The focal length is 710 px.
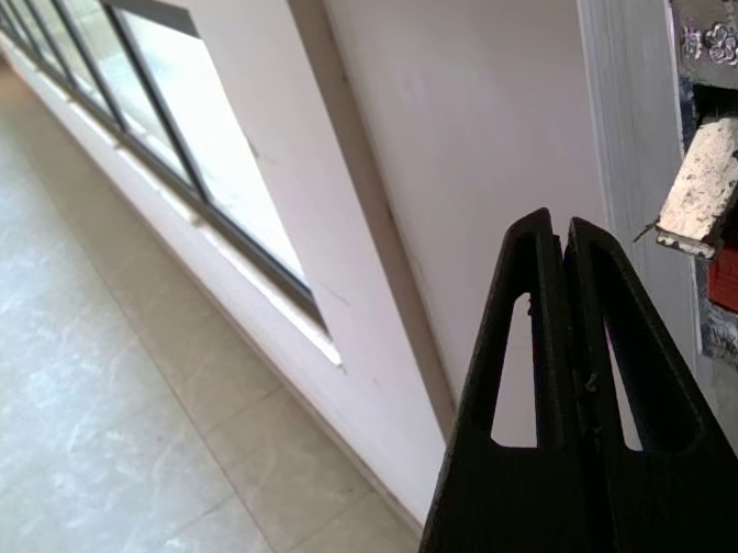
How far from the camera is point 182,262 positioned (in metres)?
3.06

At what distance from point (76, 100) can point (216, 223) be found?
1.85m

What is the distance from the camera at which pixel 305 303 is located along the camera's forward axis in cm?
169.4

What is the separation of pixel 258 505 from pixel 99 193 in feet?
8.28

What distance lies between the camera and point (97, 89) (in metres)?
3.06

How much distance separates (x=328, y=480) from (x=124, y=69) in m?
1.39

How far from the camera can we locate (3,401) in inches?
106.40

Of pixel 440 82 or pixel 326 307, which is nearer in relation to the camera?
pixel 440 82

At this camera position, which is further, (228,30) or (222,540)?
(222,540)

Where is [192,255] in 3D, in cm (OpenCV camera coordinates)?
(-58.3, -7.7, 258.3)

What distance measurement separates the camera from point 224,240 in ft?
6.84

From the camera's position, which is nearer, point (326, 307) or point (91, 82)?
point (326, 307)

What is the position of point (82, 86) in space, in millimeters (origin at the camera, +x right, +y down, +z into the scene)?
(-1251, -856, 3438)

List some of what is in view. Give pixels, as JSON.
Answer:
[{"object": "window", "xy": [123, 68]}]

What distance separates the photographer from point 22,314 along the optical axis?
316.1 cm

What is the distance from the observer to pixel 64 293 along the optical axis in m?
3.19

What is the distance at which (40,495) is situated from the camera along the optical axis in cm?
225.6

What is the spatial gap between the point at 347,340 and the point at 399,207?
0.49 meters
